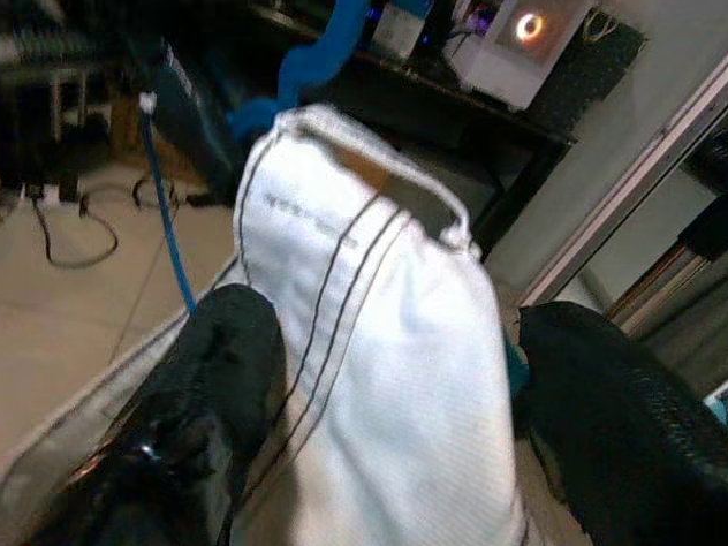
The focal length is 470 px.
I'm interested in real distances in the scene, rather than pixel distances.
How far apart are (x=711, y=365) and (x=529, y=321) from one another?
109.1cm

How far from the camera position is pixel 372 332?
10.0 cm

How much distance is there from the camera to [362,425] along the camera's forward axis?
0.326ft

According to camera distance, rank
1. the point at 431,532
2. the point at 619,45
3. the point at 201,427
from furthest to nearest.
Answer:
the point at 619,45 > the point at 431,532 > the point at 201,427

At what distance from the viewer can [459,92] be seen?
3.364ft

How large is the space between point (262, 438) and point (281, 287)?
1.75 inches

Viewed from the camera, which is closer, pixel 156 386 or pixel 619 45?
pixel 156 386

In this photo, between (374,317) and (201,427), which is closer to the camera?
(201,427)

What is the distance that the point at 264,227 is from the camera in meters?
0.112

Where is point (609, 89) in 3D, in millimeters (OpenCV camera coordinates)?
(554, -415, 1042)

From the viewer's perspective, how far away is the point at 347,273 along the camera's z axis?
0.335 ft

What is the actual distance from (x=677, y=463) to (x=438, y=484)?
0.125ft

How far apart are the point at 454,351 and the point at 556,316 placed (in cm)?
2.2

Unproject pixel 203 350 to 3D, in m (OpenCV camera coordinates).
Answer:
(-0.025, 0.012, 0.073)

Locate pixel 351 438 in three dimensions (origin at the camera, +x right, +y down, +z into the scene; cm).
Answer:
(-0.3, 3.6, 10.1)

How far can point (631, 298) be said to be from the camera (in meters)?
0.341

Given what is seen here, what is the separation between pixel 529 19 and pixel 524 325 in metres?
1.103

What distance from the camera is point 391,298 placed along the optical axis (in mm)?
99

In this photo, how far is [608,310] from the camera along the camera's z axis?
35.9 centimetres

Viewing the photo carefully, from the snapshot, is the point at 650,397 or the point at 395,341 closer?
the point at 650,397

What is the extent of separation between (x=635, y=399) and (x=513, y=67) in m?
1.090

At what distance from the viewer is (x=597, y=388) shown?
77 millimetres

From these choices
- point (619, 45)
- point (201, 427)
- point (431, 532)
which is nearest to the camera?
point (201, 427)
